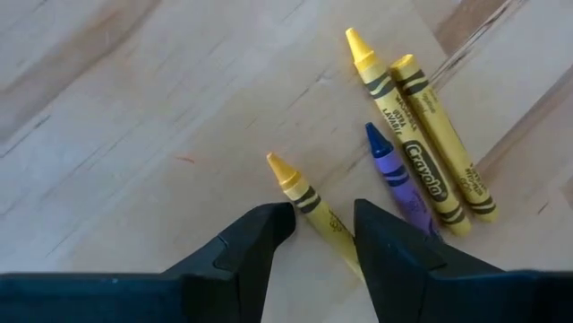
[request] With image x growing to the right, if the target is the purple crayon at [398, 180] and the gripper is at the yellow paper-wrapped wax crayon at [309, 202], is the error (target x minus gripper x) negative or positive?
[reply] positive
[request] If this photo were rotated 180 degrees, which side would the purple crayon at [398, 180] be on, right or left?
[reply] left
